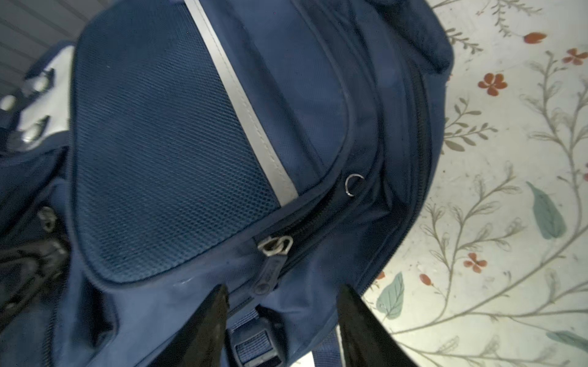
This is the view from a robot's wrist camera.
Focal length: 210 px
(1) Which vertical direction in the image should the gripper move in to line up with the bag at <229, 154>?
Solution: up
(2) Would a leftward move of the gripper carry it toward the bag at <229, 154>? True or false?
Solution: True.
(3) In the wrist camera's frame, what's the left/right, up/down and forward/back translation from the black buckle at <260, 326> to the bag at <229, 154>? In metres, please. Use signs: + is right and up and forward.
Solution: [-0.012, 0.107, -0.033]
